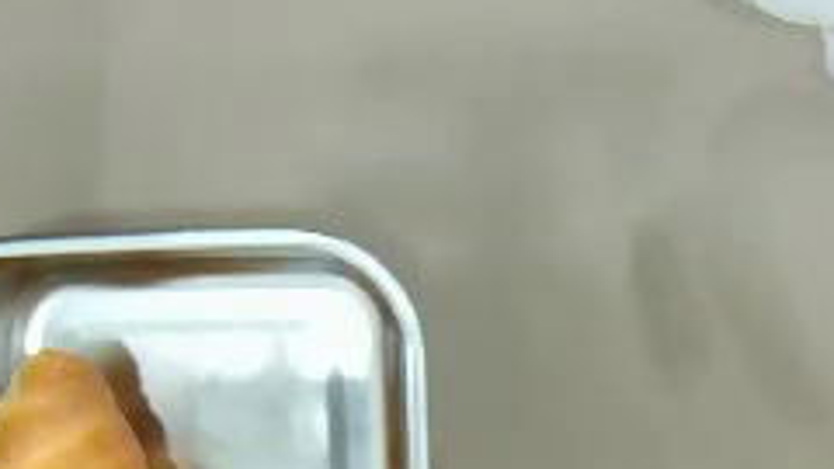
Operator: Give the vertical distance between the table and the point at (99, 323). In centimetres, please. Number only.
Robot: 0.0
